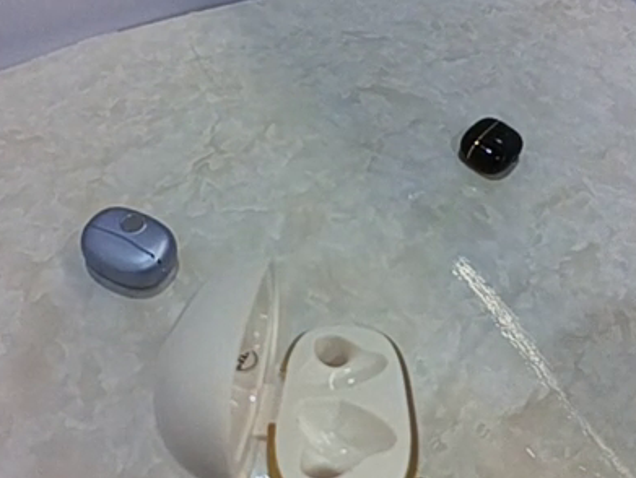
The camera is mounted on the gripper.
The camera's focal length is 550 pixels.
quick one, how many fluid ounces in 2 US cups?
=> 2 US cups is 16 US fluid ounces.
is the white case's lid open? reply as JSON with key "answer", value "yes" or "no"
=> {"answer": "yes"}
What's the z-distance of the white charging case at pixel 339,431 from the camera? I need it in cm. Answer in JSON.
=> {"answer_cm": 7.8}
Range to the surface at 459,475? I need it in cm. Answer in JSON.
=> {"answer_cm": 27.8}
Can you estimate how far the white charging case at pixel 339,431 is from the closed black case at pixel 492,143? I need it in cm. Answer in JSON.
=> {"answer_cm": 38.0}
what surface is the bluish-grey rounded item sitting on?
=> The bluish-grey rounded item is on a pale, marble-patterned surface.
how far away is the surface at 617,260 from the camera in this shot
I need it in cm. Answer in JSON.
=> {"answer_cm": 38.3}
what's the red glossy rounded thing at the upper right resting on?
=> The glossy rounded thing at the upper right is black, not red, and it's resting on a pale marbled surface.
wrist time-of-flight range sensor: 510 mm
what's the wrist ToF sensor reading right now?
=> The wrist time-of-flight sensor reads 510 mm.
